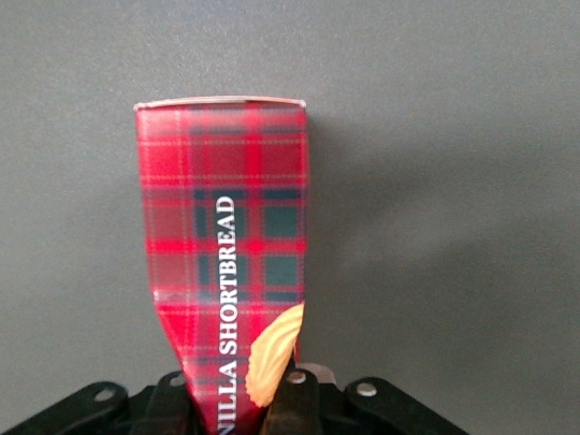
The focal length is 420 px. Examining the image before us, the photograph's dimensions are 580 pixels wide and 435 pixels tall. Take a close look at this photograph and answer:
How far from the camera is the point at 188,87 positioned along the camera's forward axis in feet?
0.613

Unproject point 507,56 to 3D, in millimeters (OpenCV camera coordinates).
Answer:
(94, -70, 182)

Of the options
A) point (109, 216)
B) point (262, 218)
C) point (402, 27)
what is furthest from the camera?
point (109, 216)

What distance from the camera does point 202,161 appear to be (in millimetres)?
99

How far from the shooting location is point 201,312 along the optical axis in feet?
0.347

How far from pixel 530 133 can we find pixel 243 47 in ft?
0.438

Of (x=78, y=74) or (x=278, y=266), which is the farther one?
(x=78, y=74)

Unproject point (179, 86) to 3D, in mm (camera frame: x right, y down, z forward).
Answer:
(-50, -60, 187)

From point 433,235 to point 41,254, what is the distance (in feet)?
0.634

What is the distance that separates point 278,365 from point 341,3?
0.150m

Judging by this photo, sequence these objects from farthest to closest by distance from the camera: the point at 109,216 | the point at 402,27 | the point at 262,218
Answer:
the point at 109,216 → the point at 402,27 → the point at 262,218

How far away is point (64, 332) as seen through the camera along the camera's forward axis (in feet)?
0.701

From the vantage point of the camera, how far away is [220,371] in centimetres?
10.8

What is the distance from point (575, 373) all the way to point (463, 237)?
9.0cm

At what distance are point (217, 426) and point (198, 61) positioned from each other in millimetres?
148

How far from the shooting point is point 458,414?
21.6cm

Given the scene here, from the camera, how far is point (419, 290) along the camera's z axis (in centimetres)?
20.5

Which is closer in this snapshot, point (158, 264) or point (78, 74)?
point (158, 264)

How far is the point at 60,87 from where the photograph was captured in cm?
18.8

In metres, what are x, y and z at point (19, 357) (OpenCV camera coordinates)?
(-0.144, 0.074, 0.217)

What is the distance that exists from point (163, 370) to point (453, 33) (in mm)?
213

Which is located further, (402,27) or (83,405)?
(402,27)

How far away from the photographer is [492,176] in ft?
0.631
